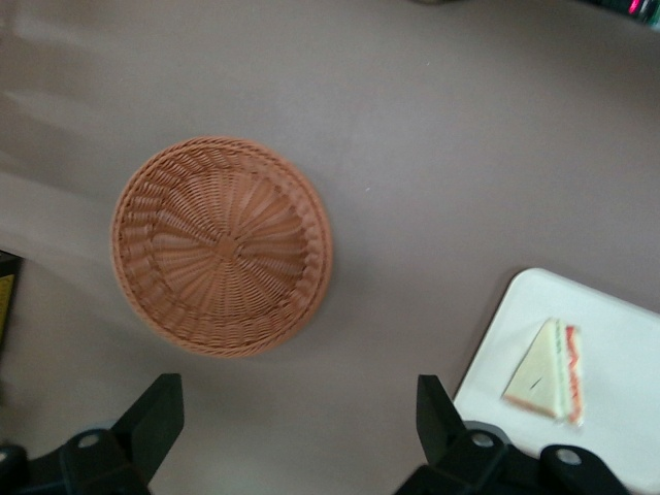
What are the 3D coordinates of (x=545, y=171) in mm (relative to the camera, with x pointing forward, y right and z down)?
(554, 296, -113)

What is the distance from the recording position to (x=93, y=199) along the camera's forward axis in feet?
1.876

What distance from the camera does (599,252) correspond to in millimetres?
571

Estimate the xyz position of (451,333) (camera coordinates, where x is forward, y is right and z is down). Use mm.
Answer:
(595, 176, 120)

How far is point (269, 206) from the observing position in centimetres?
55.6

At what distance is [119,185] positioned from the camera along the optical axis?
1.862 feet

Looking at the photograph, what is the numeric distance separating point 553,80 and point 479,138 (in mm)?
122

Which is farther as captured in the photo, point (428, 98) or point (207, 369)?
point (207, 369)

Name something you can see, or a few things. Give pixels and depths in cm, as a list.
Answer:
- cream tray [620, 339]: 58.7 cm
- reddish-brown wicker basket [222, 245]: 57.0 cm
- sandwich [548, 374]: 59.6 cm

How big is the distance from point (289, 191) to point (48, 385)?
1.601 feet

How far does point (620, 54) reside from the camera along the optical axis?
1.730 feet

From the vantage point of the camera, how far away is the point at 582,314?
0.581 meters

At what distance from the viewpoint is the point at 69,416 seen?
628 mm

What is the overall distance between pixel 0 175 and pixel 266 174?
0.386m

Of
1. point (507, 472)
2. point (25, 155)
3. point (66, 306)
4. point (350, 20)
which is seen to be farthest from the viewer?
point (66, 306)

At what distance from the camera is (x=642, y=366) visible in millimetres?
593

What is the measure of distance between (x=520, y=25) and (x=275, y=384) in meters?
0.610

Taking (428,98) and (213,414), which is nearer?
(428,98)
